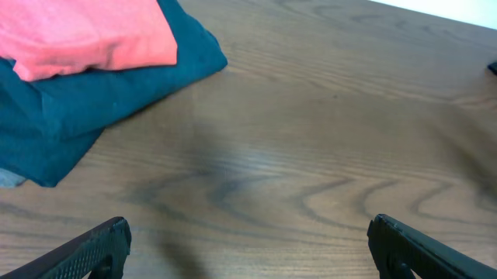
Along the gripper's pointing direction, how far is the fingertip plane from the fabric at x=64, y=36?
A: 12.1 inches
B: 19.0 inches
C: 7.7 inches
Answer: C
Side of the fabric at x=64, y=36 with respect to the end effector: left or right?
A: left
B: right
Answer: A
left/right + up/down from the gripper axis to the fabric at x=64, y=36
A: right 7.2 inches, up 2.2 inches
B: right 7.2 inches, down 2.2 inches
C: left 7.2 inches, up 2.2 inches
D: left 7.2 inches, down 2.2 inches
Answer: C
